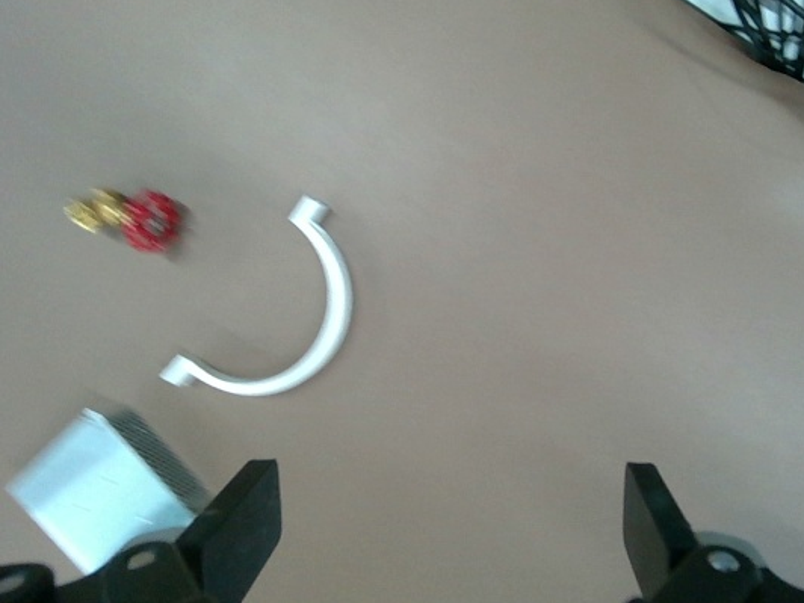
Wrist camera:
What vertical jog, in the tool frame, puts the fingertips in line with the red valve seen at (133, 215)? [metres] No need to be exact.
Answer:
Up: 0.08 m
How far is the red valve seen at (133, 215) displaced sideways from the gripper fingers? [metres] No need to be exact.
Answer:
Left: 0.27 m
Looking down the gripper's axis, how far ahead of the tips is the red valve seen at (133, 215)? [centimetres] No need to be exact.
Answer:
31 cm
